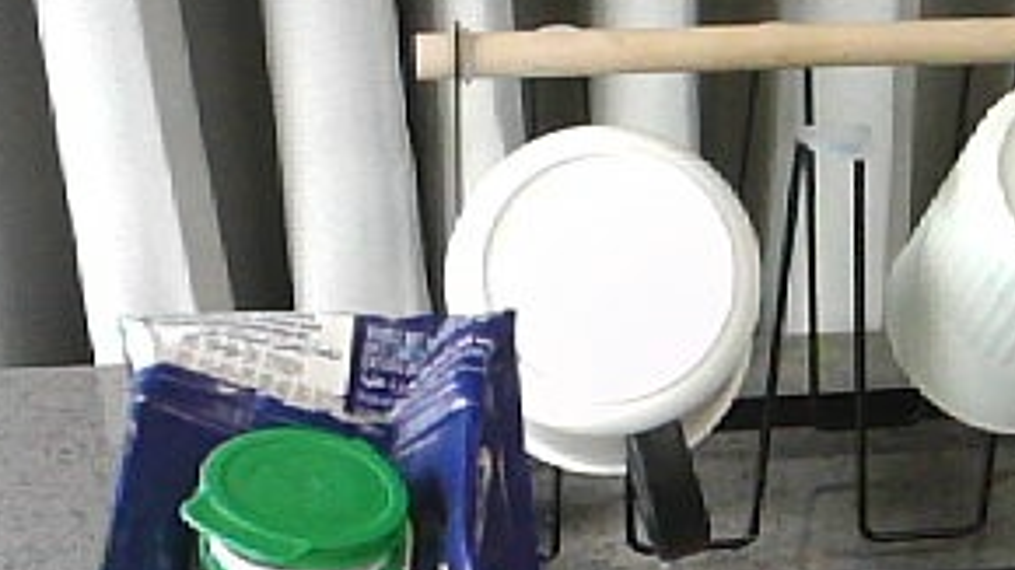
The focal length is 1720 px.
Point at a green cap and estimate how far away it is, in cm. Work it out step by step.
Location: (295, 512)
Endpoints: (190, 521), (407, 521)
Size in pixels = 407 − 190 = 217 px
Physical size ≈ 3.0 cm
Distance from the camera = focal length × physical size ÷ size in pixels = 1720 × 3.0 ÷ 217 = 23.8 cm
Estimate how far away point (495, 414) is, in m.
0.278
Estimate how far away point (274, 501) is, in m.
0.249
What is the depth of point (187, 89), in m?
0.670
